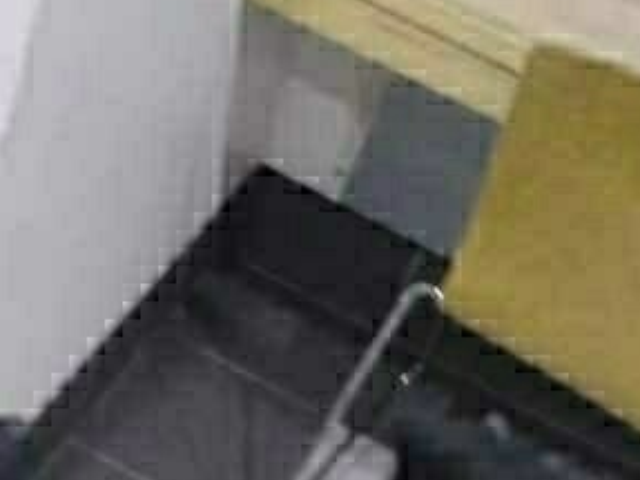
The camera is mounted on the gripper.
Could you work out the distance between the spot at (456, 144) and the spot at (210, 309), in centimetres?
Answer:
About 42 centimetres.
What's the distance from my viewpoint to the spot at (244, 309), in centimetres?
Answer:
Roughly 212 centimetres.
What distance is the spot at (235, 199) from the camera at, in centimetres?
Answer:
It's about 207 centimetres away.
